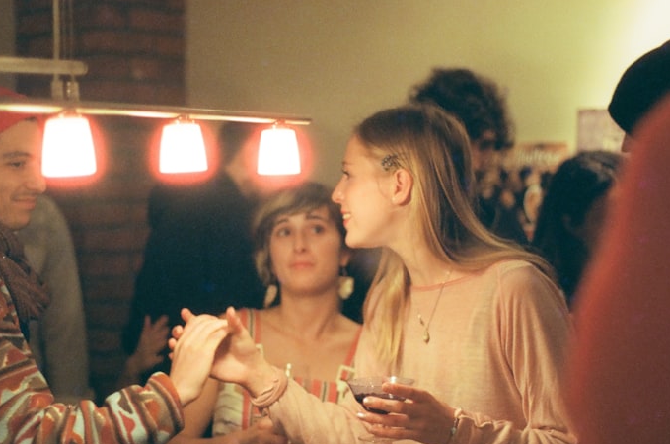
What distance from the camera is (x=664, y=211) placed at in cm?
71

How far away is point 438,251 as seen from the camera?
197 cm

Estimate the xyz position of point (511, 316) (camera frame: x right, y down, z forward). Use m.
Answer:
(0.35, 0.19, 1.79)

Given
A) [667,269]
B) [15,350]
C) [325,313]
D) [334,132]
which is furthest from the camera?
[334,132]

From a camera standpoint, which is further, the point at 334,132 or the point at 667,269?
the point at 334,132

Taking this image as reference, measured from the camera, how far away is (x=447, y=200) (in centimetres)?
197

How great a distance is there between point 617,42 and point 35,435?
2331 millimetres

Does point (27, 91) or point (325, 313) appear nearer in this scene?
point (325, 313)

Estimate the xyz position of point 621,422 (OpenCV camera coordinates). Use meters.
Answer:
(0.23, 0.16, 0.73)

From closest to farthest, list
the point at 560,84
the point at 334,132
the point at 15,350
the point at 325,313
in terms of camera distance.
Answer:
the point at 15,350 → the point at 325,313 → the point at 560,84 → the point at 334,132

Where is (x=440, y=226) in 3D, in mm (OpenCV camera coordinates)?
(233, 10, 1970)

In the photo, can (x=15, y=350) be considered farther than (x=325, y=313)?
No

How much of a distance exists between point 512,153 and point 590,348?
8.60 ft

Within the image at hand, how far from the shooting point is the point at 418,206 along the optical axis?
1.98m

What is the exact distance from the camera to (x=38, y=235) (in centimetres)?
329

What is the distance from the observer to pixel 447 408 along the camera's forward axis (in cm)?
164

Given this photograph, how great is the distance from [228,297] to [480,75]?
1.23 m

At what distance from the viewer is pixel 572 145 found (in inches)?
126

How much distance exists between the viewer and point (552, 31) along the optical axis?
3.21 m

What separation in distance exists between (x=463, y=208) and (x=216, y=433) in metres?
0.86

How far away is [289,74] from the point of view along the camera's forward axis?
3.93 m

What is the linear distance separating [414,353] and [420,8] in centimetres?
194

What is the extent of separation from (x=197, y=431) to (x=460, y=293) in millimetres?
828
